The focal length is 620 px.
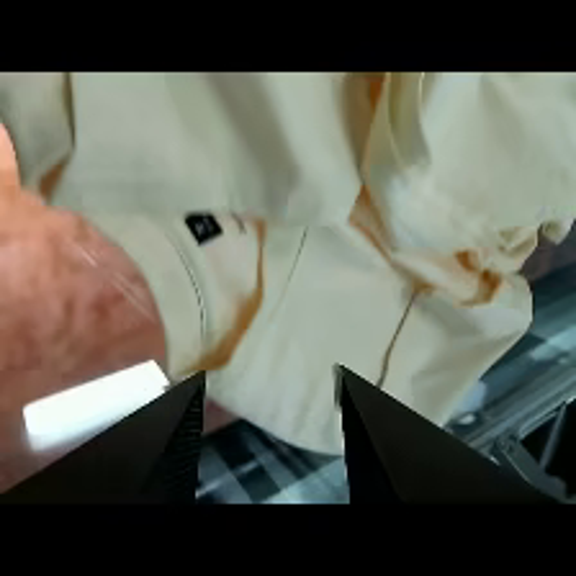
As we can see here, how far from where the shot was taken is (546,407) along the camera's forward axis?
26.47 inches

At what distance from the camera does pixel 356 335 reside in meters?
0.404

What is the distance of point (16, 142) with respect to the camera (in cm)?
22.7

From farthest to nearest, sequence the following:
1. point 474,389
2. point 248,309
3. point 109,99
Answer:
point 474,389, point 248,309, point 109,99

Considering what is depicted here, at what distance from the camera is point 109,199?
261 millimetres

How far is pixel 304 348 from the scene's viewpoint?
0.381 meters

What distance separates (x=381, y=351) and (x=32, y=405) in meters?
0.237

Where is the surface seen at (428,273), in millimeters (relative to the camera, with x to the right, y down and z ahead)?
(104, -16, 404)

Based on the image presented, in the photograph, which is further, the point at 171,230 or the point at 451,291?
the point at 451,291

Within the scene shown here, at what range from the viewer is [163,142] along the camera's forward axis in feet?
0.847

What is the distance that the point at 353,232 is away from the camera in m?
0.353

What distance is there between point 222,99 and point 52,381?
149 millimetres

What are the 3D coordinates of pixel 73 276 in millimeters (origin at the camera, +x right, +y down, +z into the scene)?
(-85, -9, 269)

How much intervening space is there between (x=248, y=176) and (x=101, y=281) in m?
0.082

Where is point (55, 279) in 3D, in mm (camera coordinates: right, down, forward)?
(-91, -8, 265)

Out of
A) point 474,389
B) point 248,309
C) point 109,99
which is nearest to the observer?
point 109,99

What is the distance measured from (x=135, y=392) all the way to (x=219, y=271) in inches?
2.98

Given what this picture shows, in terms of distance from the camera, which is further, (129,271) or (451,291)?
(451,291)

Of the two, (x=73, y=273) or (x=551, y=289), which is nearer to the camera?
(x=73, y=273)

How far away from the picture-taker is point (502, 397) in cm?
60.5

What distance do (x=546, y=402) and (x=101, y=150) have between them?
0.594m

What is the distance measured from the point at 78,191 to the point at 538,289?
44.7 cm

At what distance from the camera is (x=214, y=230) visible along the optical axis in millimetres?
300
